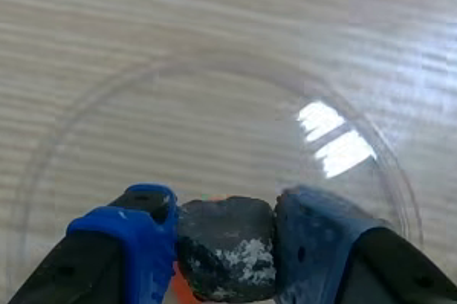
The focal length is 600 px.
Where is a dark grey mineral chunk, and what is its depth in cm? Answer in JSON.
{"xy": [225, 239], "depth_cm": 14.5}
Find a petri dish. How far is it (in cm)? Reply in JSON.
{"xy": [208, 126], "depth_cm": 14.3}
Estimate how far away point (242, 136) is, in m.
0.143
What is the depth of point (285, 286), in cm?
14.1
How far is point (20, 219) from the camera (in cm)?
14.4
